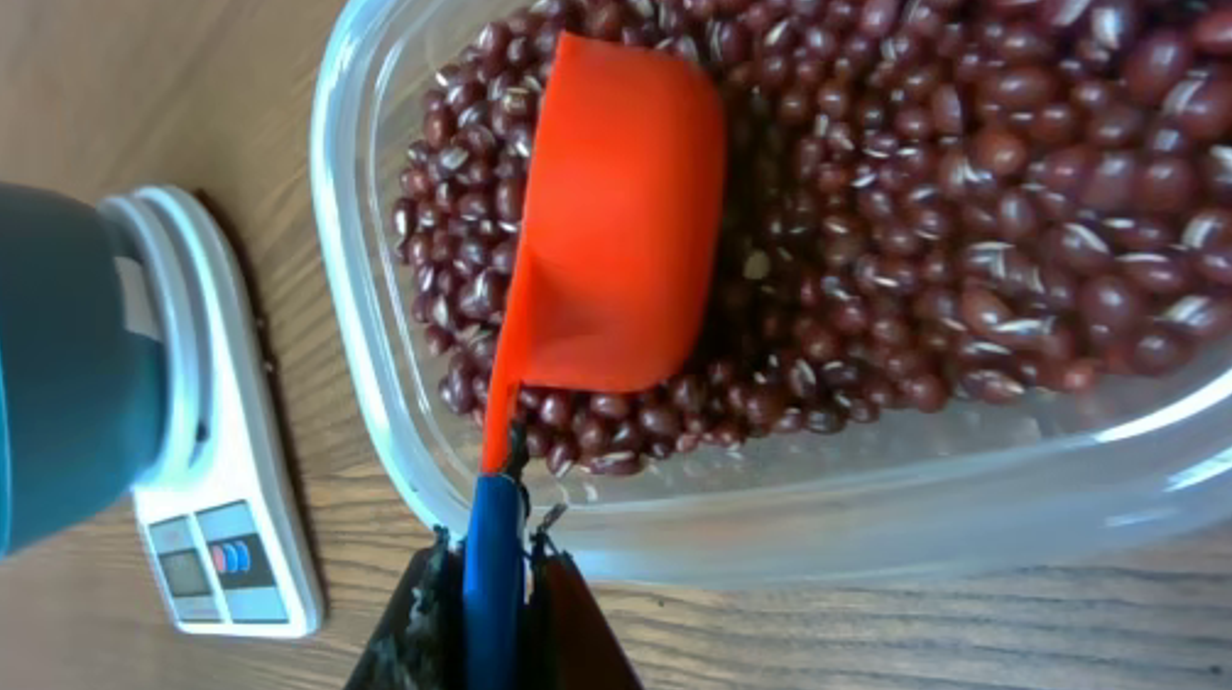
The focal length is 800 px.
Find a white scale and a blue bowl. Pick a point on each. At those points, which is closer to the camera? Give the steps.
White scale: pixel (214, 493), depth ≈ 35.8 cm
Blue bowl: pixel (45, 368), depth ≈ 29.0 cm
Compare the depths: 29.0 < 35.8
Closer to the camera: blue bowl
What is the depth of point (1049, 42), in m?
0.103
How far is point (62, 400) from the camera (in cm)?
29.6
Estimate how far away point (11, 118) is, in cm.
65.8
